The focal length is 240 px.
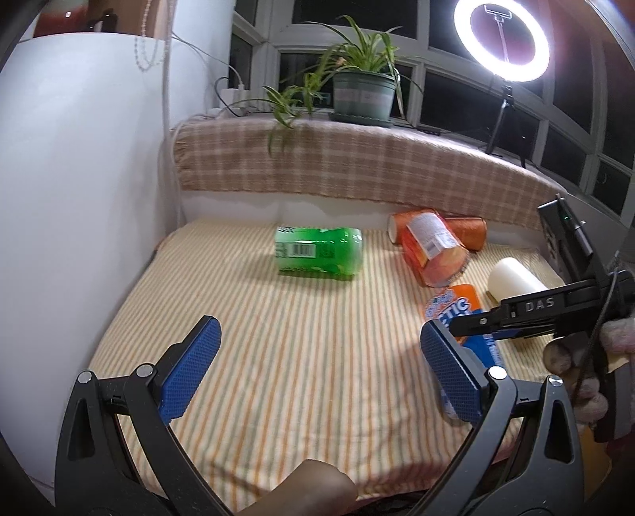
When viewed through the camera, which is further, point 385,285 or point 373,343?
point 385,285

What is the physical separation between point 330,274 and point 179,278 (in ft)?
0.728

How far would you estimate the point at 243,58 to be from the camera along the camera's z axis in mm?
760

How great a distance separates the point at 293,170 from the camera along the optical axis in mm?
413

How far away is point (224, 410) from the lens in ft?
0.574

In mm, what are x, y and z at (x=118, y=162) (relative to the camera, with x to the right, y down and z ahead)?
(-314, -142, 269)

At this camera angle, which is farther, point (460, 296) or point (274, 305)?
point (274, 305)

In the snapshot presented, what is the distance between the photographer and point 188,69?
359mm

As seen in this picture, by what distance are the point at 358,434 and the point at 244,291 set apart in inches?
8.71

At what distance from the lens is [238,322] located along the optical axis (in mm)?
264

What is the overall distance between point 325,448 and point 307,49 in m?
1.235

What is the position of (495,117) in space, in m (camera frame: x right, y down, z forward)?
(0.947, -0.717, 0.880)

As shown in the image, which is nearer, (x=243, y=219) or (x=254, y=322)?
(x=254, y=322)

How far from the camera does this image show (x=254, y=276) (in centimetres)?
33.4

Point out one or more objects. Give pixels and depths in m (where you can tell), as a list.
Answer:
- striped cloth (302, 349): 0.242 m
- white curved wall (79, 179)
- checked cloth (357, 163): 0.399 m

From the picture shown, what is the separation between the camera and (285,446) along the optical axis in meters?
0.154

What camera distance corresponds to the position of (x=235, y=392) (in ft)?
0.631

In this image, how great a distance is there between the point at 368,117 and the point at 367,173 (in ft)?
0.468
